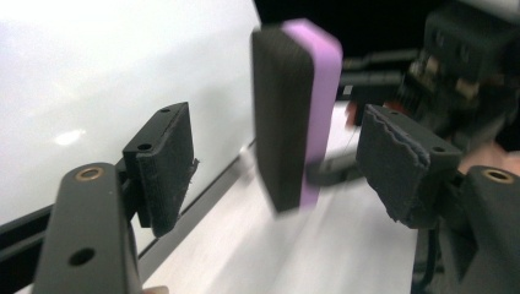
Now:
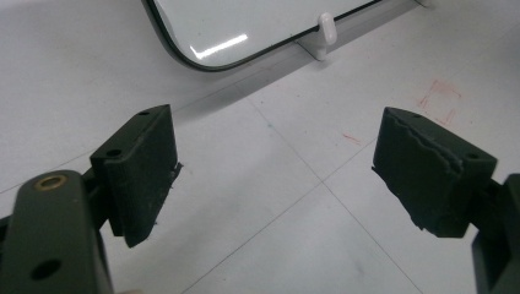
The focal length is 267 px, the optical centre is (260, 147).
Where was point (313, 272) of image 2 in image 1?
out of view
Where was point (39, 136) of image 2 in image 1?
out of view
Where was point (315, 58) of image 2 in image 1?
out of view
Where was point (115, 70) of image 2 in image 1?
out of view
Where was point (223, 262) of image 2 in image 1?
out of view
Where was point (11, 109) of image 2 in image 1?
out of view
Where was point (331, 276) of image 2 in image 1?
out of view
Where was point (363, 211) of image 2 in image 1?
out of view
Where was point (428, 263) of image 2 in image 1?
out of view
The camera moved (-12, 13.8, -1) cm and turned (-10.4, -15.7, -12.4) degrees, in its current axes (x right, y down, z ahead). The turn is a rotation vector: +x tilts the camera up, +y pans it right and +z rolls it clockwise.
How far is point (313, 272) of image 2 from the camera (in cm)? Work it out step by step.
Same point in image 1: out of view, so can't triangulate
Estimated depth ~ 13.7 cm
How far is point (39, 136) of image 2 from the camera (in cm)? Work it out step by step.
Same point in image 1: out of view, so can't triangulate
Estimated depth ~ 14.9 cm
